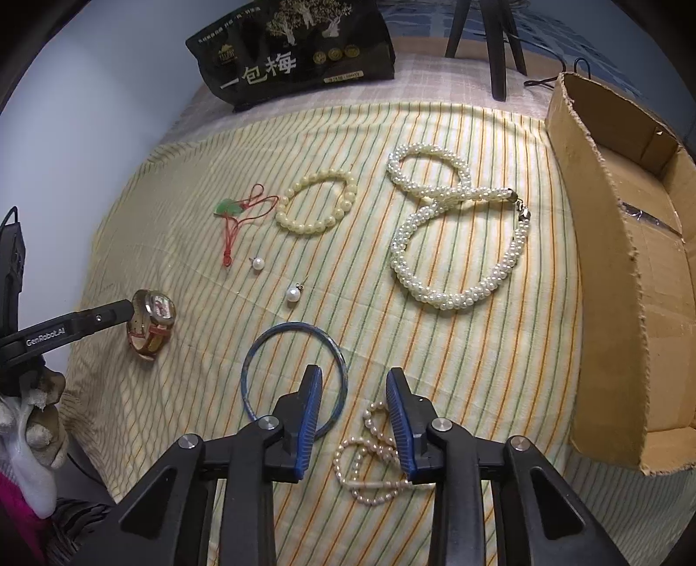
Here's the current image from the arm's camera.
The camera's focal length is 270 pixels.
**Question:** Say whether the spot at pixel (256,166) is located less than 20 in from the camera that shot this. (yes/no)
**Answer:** Yes.

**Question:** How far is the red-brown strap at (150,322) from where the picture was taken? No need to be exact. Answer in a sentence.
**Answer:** In camera coordinates, the red-brown strap at (150,322) has a depth of 7 in.

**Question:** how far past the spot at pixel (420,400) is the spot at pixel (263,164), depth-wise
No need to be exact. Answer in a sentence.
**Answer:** From the viewpoint, the spot at pixel (263,164) is farther than the spot at pixel (420,400) by approximately 5 in.

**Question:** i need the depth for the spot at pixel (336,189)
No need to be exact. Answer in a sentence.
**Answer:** Looking through the camera, the spot at pixel (336,189) is about 7 in away.

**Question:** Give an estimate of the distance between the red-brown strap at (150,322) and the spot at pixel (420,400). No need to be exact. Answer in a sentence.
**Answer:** From the red-brown strap at (150,322) to the spot at pixel (420,400) it is 8 in.

